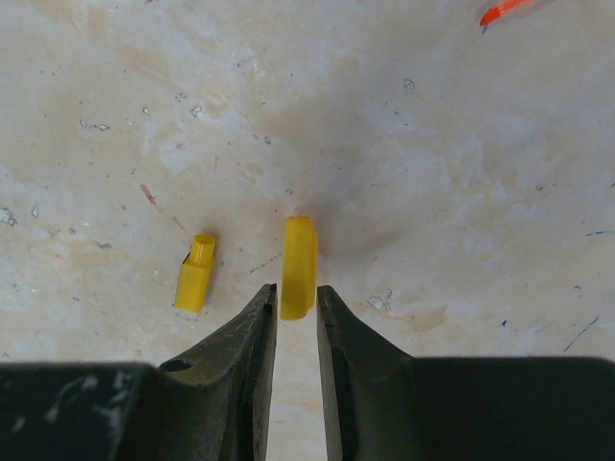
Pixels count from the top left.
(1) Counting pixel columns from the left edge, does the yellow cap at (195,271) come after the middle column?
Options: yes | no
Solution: no
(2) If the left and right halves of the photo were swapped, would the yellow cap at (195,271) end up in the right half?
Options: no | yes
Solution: yes
